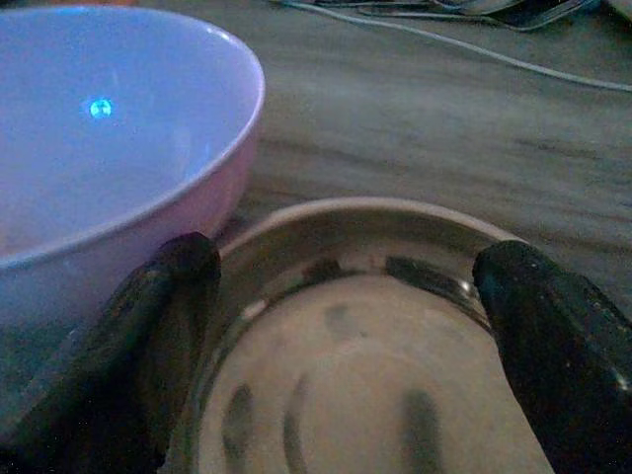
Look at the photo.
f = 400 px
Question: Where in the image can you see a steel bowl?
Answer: <364, 395>

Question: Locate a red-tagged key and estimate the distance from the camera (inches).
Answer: Red-tagged key not visible

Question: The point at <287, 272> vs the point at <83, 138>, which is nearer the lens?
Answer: The point at <287, 272>

